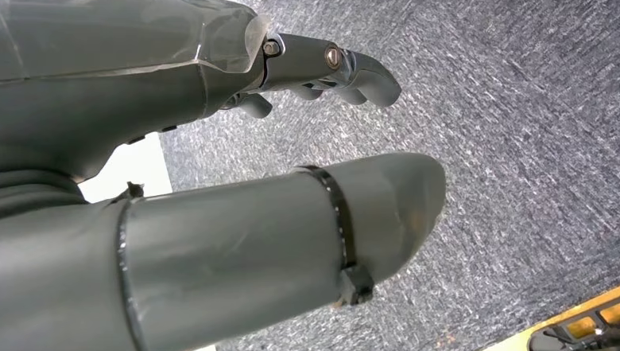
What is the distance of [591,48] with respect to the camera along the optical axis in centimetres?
47.1

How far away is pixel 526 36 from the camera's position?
52.8 cm

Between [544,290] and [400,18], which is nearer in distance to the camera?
[544,290]

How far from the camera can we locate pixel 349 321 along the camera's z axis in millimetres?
730

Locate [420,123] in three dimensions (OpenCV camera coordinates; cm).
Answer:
(20.8, -9.7, 64.3)

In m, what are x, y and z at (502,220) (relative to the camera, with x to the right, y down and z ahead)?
(0.304, 0.071, 0.533)

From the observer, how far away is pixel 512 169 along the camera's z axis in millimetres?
529

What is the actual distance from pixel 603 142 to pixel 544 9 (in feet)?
0.71

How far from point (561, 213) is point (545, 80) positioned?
19.7 cm

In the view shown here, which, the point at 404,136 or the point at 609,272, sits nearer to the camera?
the point at 609,272

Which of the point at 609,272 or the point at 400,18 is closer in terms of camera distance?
the point at 609,272

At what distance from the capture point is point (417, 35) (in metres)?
0.66

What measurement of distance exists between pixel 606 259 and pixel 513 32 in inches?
14.06

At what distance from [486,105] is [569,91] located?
0.11 metres

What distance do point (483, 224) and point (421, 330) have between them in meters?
0.23

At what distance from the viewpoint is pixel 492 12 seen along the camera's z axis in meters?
0.56

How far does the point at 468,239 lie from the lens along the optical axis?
1.864 ft

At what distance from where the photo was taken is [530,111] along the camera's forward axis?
0.52 meters

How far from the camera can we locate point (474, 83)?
0.58m

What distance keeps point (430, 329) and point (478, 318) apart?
0.300 feet

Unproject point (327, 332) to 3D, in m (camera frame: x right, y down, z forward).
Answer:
(0.041, 0.357, 0.769)
